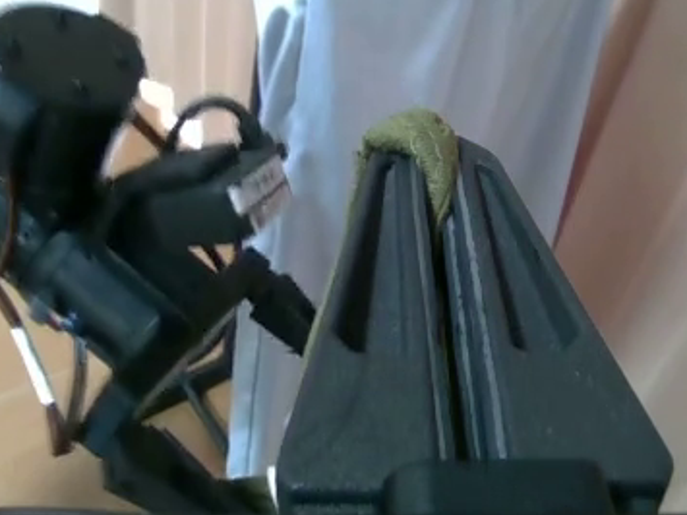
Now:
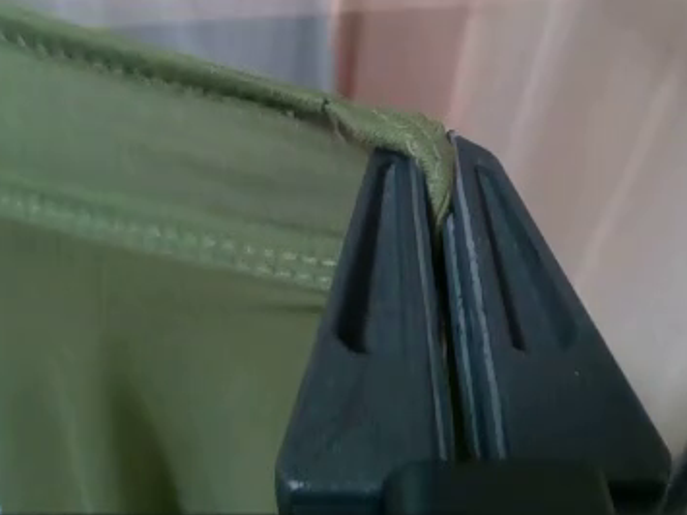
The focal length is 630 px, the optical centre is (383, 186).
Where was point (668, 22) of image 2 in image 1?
out of view
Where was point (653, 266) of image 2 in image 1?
out of view
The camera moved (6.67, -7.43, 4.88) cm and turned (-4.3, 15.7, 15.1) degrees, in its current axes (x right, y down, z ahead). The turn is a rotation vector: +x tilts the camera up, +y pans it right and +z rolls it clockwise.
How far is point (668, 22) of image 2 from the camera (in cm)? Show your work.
Same point in image 1: out of view, so can't triangulate
Depth ≈ 45.3 cm
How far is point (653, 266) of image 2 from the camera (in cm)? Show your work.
Same point in image 1: out of view, so can't triangulate
Depth ≈ 56.7 cm
